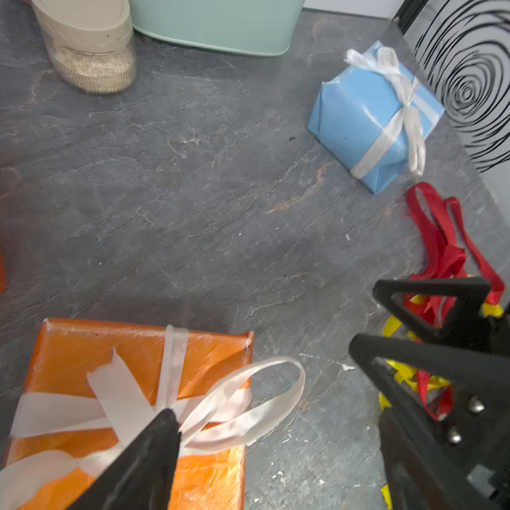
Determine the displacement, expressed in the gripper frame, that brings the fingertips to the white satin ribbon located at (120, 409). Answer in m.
left by 0.091 m / down by 0.060 m / forward by 0.048 m

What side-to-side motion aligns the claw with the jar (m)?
left by 0.167 m

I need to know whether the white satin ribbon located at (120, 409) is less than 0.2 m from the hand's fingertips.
yes

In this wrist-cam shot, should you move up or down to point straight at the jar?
up

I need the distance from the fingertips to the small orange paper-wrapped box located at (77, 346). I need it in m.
0.143 m

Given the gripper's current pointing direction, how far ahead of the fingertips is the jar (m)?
0.246 m

